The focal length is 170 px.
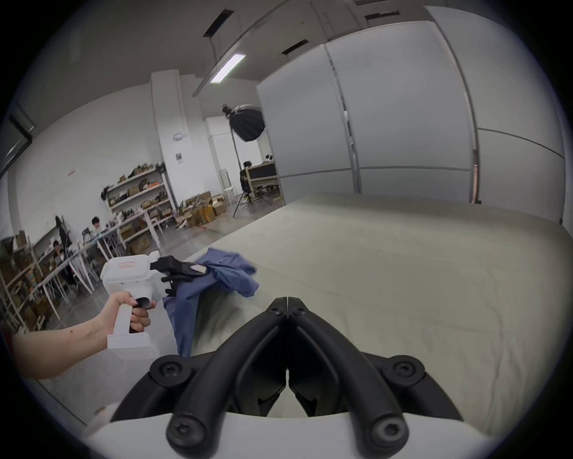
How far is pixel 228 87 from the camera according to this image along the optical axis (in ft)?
17.963

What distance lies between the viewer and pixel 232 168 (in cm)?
557.3

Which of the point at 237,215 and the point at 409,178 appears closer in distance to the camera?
the point at 409,178

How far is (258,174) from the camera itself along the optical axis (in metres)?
4.034

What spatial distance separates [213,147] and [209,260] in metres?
5.873

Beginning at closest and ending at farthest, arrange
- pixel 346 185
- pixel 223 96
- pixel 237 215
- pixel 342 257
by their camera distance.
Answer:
pixel 342 257
pixel 346 185
pixel 237 215
pixel 223 96

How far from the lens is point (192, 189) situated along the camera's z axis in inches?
188.02

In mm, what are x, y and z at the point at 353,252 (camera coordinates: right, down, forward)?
(204, 69, 484)

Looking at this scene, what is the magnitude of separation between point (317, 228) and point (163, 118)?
6.133 m

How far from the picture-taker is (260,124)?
9.609ft

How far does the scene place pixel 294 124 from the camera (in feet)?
4.941

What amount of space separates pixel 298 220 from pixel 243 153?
19.938 feet

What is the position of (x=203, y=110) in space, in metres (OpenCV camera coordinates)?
(-3.149, -4.546, 4.945)

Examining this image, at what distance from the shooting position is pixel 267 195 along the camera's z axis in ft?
14.763

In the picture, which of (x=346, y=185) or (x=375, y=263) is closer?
(x=375, y=263)

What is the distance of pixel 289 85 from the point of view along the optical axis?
1300 mm

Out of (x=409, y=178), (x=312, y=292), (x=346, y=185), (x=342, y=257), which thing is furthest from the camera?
(x=346, y=185)

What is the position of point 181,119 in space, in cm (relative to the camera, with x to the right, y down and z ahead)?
(-346.1, -364.6, 416.6)

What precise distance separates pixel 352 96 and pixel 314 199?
0.932 metres

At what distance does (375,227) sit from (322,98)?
1302mm

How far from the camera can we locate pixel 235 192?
5.219 m

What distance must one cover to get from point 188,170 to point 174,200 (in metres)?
1.034

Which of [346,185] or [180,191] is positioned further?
[180,191]
